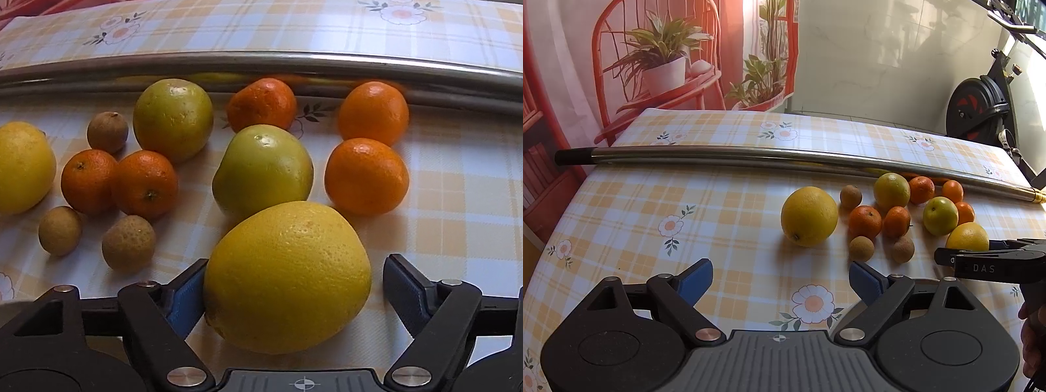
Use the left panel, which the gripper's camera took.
Camera-to-big yellow lemon seen at column 286, row 276 range? Tell me briefly.
Depth: 11.9 cm.
For my lab report, what is the width of the big yellow lemon seen at column 286, row 276? Tell me briefly.
I'd estimate 6.2 cm.
